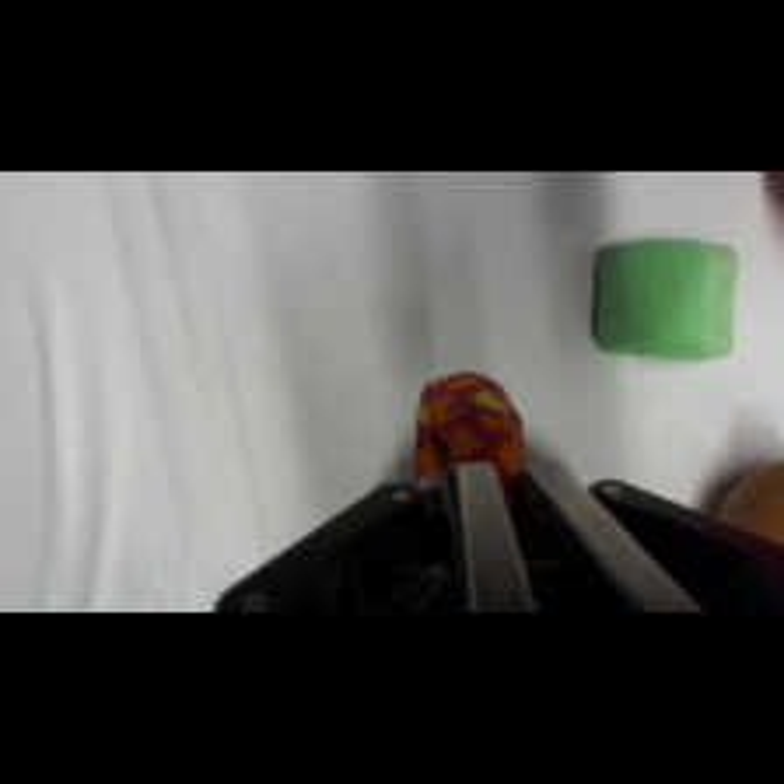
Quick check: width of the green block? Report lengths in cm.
9.9cm
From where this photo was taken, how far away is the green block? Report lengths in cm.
29.2cm
